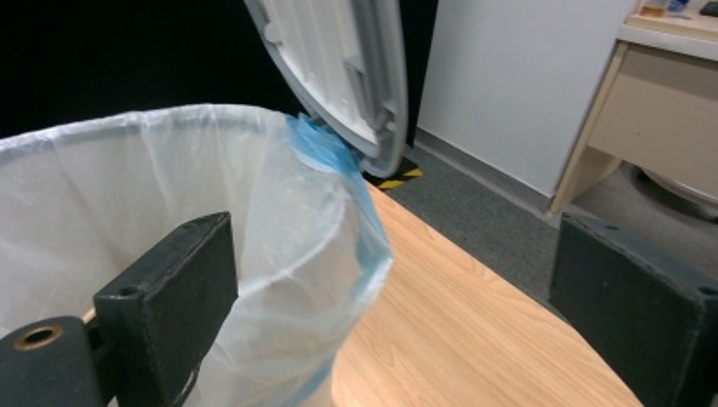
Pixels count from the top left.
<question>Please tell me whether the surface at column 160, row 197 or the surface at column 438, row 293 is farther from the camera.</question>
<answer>The surface at column 438, row 293, it's more distant.</answer>
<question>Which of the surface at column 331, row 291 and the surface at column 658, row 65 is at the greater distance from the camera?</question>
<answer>Probably the surface at column 658, row 65.</answer>
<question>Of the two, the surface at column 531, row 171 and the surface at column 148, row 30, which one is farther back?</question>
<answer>Farther: the surface at column 531, row 171</answer>
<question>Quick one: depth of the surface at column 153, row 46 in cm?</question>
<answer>Its depth is about 103.9cm.</answer>
